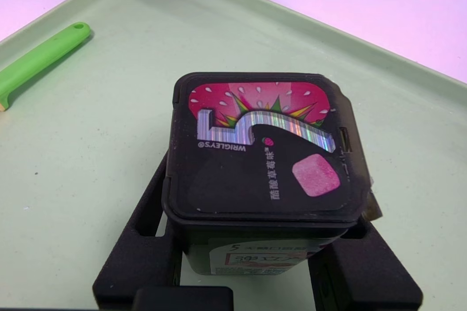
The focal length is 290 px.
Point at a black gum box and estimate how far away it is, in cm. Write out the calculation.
Pixel: (266, 188)
Opposite edges: (166, 173), (368, 173)
Size in pixels = 368 − 166 = 202 px
Real size ≈ 4.4 cm
Distance from the camera = focal length × real size ÷ size in pixels = 290 × 4.4 ÷ 202 = 6.3 cm
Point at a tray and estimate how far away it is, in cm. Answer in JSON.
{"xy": [39, 174], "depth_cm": 15.1}
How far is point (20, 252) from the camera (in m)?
0.133
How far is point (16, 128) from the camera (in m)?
0.166
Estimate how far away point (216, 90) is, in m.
0.074
